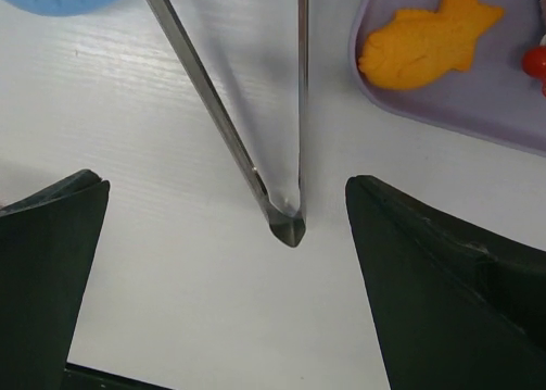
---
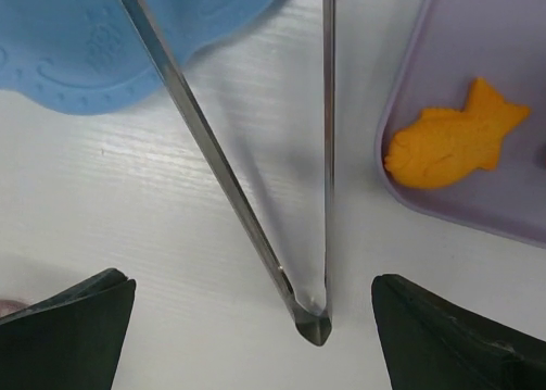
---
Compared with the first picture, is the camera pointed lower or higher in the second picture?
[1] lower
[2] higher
2
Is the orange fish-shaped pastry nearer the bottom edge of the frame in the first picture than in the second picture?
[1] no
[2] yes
1
